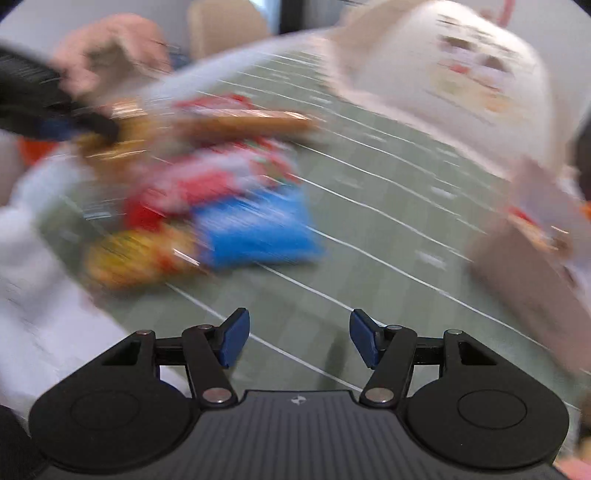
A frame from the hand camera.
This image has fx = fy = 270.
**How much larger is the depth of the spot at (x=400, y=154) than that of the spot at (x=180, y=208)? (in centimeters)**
10.6

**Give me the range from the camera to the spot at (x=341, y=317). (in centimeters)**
17.8

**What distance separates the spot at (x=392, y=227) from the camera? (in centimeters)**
22.7

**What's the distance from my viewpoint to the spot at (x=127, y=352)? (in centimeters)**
7.0

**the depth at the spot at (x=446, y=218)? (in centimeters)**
24.5

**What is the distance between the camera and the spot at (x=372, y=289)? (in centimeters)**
19.2

